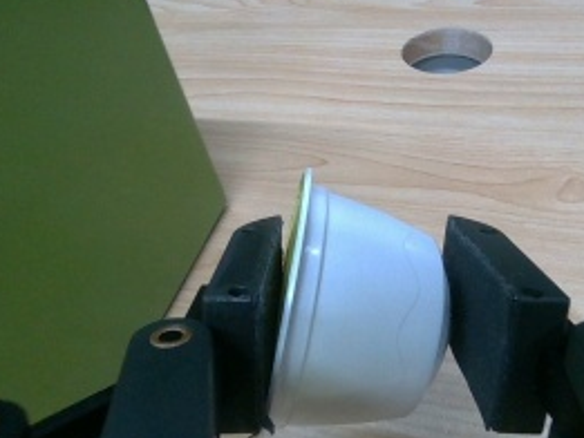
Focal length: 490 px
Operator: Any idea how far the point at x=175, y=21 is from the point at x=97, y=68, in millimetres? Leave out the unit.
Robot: 261
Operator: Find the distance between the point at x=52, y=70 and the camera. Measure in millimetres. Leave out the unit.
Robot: 127
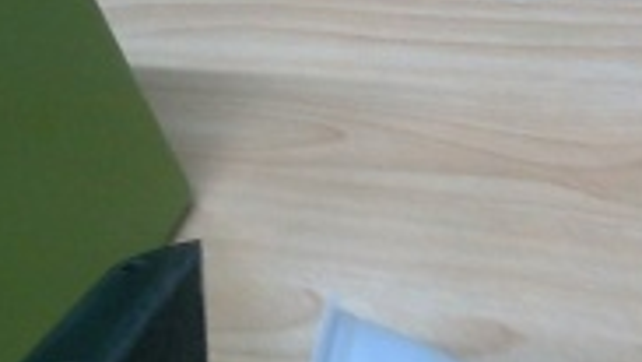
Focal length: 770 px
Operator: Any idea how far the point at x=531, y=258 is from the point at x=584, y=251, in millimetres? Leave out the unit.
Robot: 13
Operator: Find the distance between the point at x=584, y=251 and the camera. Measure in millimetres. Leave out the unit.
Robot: 191
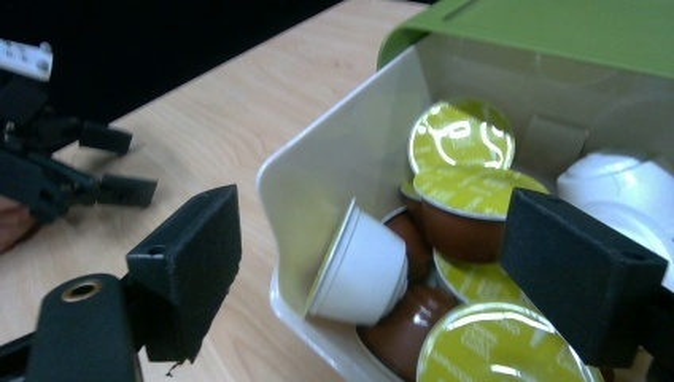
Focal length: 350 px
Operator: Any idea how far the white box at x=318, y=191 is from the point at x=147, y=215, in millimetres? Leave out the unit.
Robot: 192
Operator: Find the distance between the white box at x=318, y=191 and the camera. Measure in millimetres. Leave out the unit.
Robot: 154
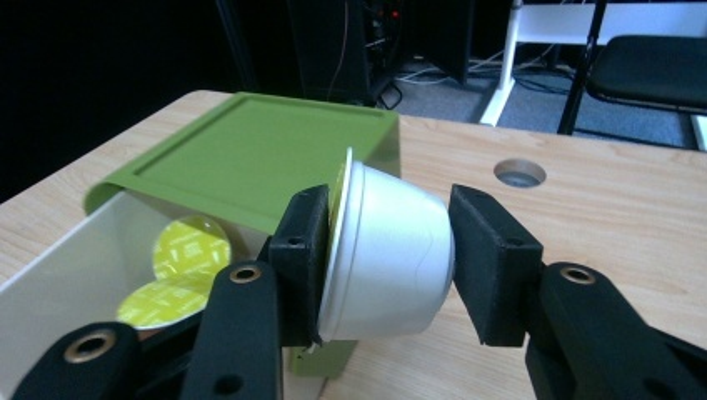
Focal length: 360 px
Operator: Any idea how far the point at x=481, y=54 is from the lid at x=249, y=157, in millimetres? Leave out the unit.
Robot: 2110
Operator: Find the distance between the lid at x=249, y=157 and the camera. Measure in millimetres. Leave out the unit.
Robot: 217
